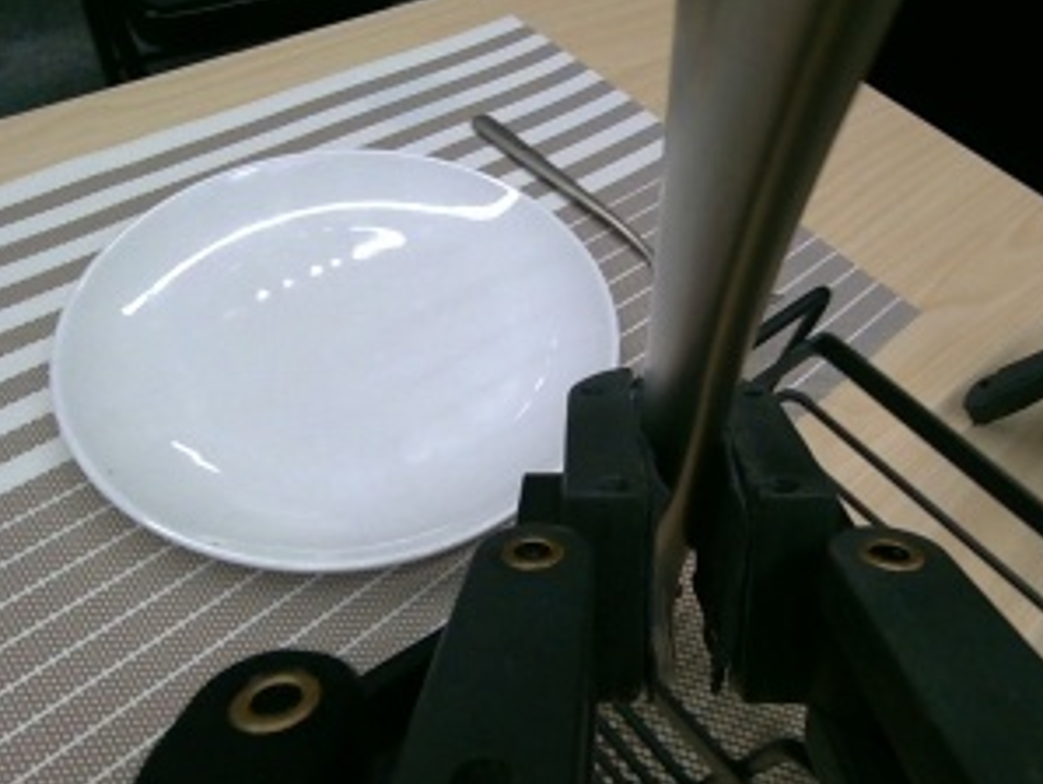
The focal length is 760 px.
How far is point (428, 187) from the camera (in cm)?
33.7
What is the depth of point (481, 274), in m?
0.322
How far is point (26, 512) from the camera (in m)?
0.244
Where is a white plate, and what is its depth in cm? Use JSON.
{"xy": [337, 327], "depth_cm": 29.8}
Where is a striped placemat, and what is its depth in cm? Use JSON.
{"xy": [47, 624], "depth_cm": 22.5}
